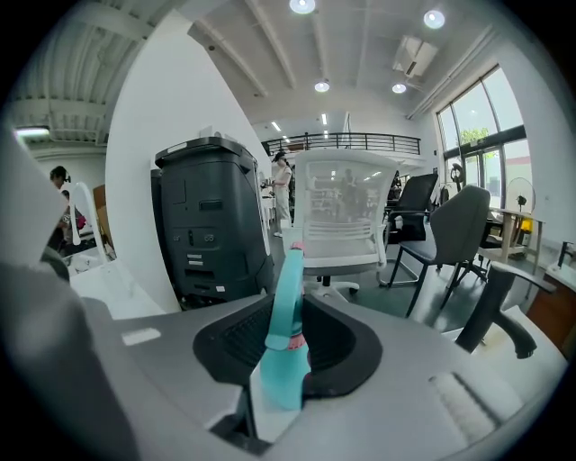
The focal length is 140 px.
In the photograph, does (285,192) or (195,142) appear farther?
(285,192)

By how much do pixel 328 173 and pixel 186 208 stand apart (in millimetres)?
672

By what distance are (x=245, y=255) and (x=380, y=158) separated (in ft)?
2.43

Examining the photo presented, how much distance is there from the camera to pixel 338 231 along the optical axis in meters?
0.60

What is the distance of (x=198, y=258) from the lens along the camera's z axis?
0.62 meters

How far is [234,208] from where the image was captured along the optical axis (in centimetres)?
62.2

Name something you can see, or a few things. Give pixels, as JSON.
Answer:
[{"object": "spray bottle", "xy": [286, 360]}]

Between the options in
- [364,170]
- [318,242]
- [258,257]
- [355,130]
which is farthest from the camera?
[355,130]

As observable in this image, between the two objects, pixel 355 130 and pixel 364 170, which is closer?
pixel 364 170

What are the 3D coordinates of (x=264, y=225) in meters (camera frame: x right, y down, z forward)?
(-0.193, -0.020, 1.010)

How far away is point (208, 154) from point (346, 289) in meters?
1.24

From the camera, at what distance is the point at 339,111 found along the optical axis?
409.8cm

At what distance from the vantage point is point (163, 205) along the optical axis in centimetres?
58.9

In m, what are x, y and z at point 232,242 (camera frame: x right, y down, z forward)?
(-0.278, 0.070, 0.631)

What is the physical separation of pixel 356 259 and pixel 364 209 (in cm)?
23.3

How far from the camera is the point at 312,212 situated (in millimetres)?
571

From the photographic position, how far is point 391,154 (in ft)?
12.10

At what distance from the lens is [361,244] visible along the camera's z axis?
24.00 inches
